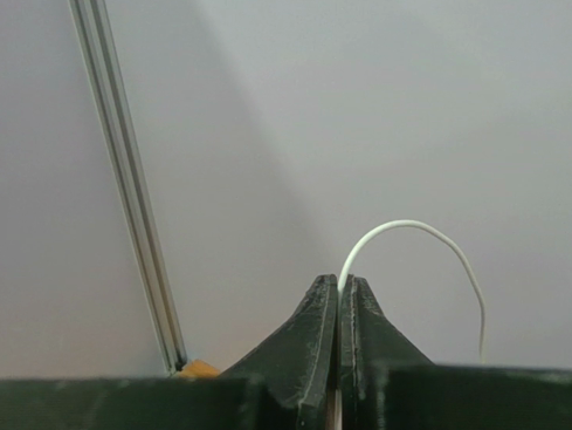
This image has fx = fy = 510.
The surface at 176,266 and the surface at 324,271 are three hundred eleven millimetres apart.
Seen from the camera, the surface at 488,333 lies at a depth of five hundred twelve millimetres.
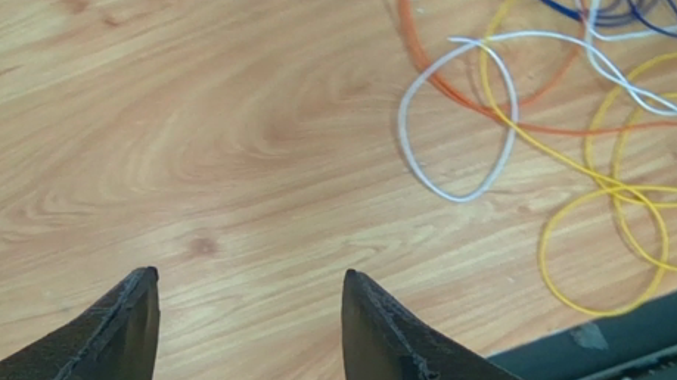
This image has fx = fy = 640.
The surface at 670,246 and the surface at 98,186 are three hundred thirty-three millimetres apart.
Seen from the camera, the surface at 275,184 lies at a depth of three hundred sixty-eight millimetres.
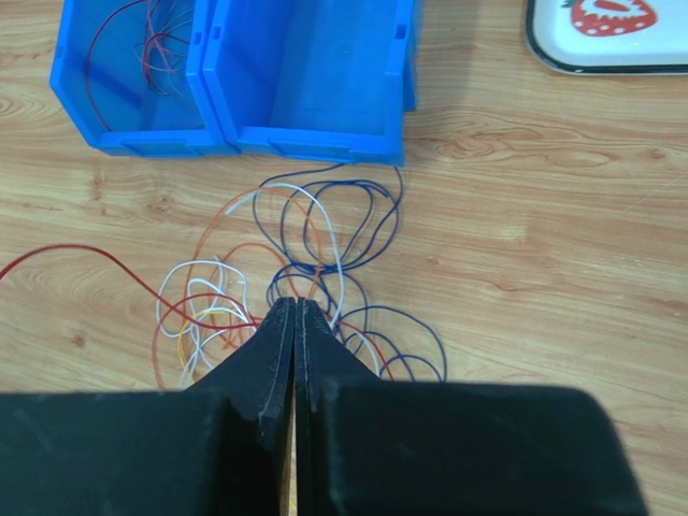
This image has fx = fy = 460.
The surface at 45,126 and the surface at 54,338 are two hundred fifty-three millimetres apart.
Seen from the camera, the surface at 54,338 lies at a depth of four hundred seventy-four millimetres.
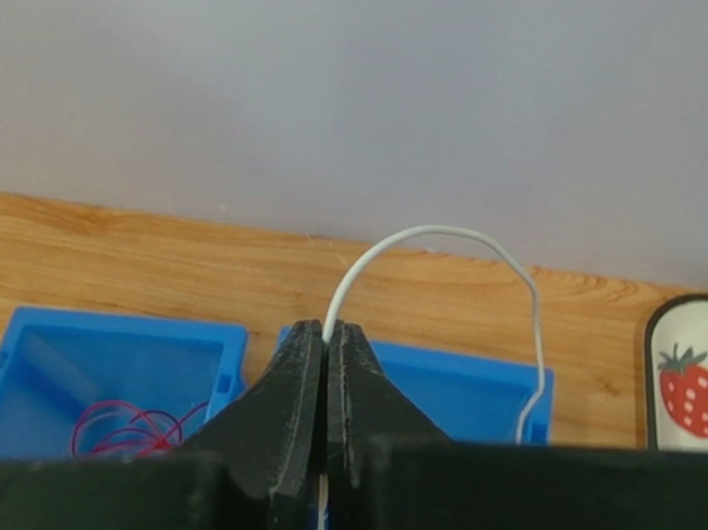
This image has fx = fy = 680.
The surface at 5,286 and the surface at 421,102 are three hundred eighty-seven millimetres apart.
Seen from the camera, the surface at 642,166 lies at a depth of four hundred ten millimetres.
